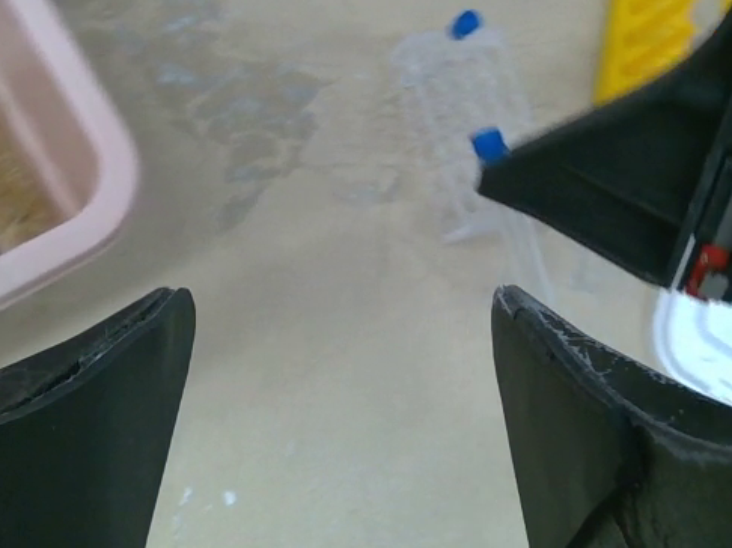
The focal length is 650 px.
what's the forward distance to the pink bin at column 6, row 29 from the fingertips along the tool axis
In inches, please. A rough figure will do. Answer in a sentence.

Moving straight along its axis, the tool tip reaches the level of the pink bin at column 6, row 29 after 4 in.

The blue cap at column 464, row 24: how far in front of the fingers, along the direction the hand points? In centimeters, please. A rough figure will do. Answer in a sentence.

Measured along the approach axis, the fingertips are short of the blue cap at column 464, row 24 by 24 cm.

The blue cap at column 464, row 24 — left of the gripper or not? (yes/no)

no

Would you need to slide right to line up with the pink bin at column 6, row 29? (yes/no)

no

